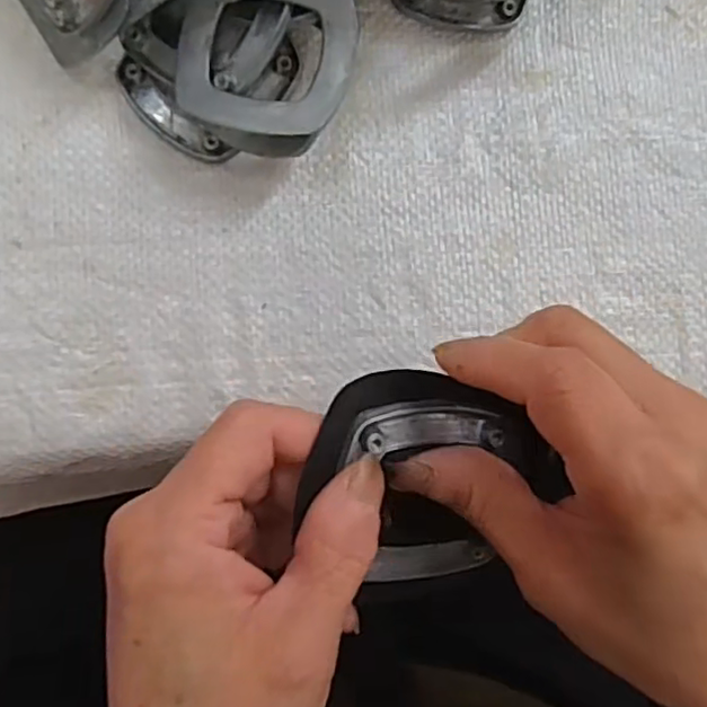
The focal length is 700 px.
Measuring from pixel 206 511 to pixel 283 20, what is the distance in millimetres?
159

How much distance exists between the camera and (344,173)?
10.25 inches

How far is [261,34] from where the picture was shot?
0.750 ft

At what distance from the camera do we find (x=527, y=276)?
0.267 metres

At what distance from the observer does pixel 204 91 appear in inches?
9.10

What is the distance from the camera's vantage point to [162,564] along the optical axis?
0.560 ft

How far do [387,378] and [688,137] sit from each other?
169 mm

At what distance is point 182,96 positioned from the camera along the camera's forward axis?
234 millimetres

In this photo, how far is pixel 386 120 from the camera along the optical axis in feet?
0.856

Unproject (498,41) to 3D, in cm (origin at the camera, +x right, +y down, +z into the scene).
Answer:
(5.7, -12.4, 26.3)

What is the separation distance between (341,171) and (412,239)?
0.038 metres

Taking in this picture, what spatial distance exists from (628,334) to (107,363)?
0.198m

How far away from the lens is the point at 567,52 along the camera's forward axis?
0.266 m

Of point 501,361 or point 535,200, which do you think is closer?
point 501,361

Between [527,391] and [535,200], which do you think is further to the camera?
[535,200]

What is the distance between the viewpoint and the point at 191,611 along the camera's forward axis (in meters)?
0.172

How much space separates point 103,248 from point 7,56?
0.080 m

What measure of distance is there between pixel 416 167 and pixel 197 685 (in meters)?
0.186

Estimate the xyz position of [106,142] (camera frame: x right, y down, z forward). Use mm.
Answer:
(-92, -80, 253)

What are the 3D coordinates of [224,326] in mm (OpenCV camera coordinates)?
(-47, -12, 257)
